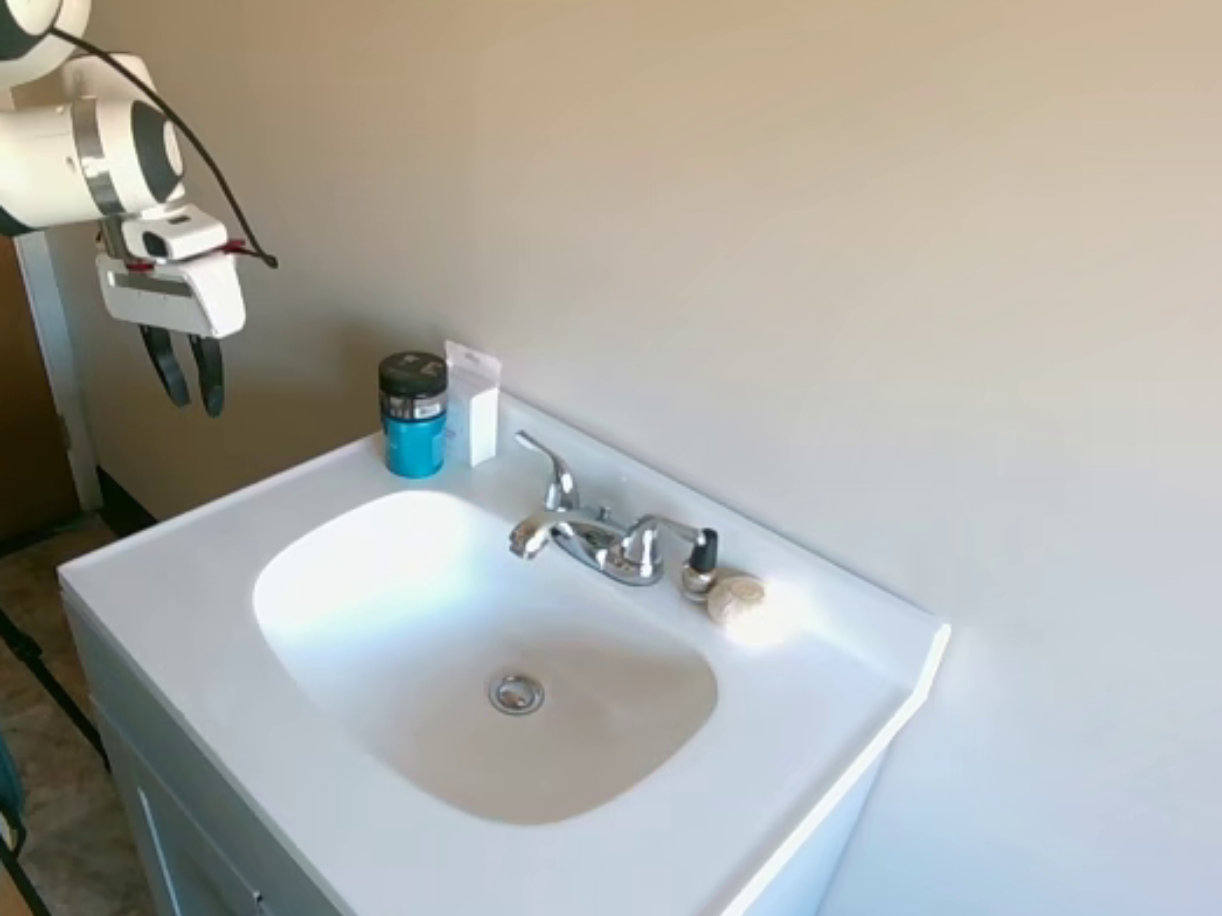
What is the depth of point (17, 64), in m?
0.567
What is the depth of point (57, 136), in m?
0.737
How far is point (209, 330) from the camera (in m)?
0.882
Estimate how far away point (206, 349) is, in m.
0.931
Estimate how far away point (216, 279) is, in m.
0.863
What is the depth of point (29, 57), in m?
0.563
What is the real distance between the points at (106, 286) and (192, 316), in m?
0.149
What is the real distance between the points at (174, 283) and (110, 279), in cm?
11.4
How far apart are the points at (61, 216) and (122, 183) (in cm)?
6.3
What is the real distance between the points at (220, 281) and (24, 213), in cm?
17.4
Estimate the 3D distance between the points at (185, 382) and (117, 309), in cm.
10.2
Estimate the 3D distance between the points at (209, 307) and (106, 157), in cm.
16.1
